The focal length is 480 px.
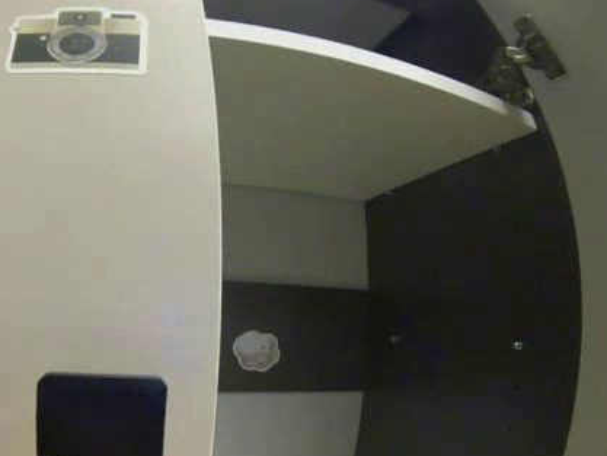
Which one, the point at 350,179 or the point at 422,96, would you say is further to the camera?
the point at 350,179

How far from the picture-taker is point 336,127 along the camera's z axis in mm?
372

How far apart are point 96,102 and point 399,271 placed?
38.7cm

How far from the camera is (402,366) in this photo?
1.489ft

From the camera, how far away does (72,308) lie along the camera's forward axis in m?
0.129

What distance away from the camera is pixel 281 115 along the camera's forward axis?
1.143ft

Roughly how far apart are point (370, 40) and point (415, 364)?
38.3 cm

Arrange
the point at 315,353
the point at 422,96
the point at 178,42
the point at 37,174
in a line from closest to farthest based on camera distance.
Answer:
1. the point at 37,174
2. the point at 178,42
3. the point at 422,96
4. the point at 315,353

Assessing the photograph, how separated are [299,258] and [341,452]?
0.832 feet

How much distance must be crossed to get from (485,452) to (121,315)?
1.038 feet

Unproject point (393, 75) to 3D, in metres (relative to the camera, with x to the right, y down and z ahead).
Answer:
(0.066, -0.109, 0.278)

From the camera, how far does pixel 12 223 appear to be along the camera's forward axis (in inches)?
5.02

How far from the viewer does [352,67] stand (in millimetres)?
276

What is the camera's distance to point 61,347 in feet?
0.407

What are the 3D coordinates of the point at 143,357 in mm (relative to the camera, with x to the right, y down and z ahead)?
(-49, 45, 134)

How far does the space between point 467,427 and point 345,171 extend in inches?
11.16

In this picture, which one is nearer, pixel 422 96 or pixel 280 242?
pixel 422 96

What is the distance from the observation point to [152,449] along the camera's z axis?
0.309ft

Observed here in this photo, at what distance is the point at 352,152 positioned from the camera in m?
0.423

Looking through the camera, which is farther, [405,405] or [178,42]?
[405,405]

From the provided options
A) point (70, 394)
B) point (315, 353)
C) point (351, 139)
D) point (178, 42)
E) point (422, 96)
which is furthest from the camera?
point (315, 353)

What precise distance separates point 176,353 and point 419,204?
1.199ft

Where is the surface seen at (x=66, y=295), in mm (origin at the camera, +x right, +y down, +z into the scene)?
(-72, 22, 129)
